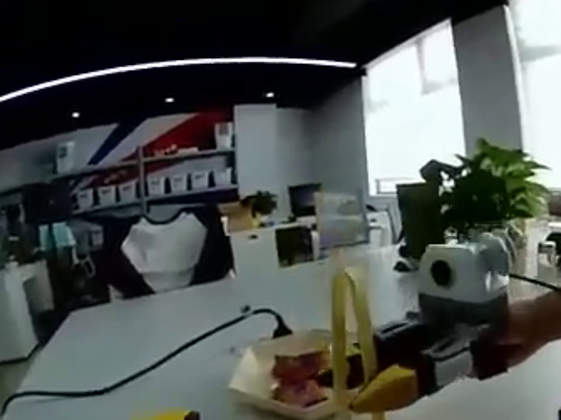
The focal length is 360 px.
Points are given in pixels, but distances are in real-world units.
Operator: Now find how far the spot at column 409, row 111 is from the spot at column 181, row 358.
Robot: 3.55 meters
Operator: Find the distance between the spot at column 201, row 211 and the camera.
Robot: 1.27 meters
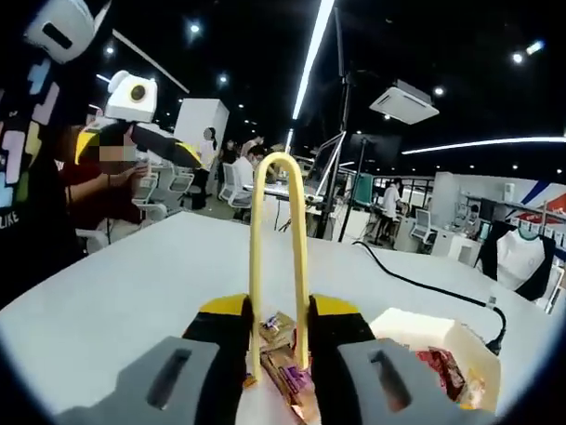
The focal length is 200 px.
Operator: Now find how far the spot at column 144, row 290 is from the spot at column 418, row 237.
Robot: 3.83 meters
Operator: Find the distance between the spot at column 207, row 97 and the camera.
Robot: 4.19 meters
